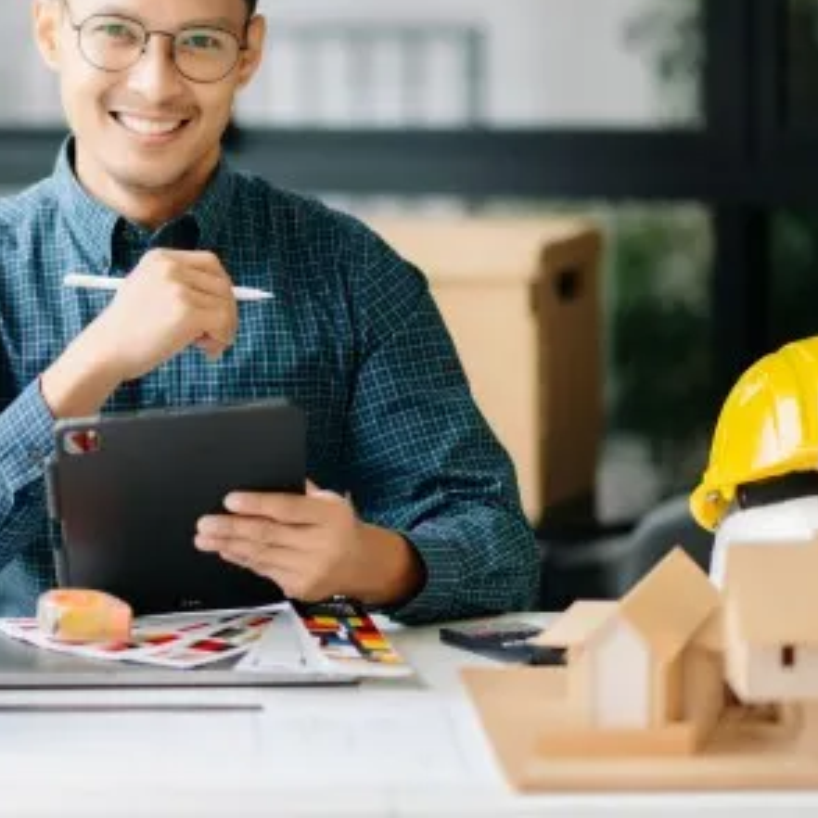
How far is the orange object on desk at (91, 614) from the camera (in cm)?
229.1
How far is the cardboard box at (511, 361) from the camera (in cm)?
381.4
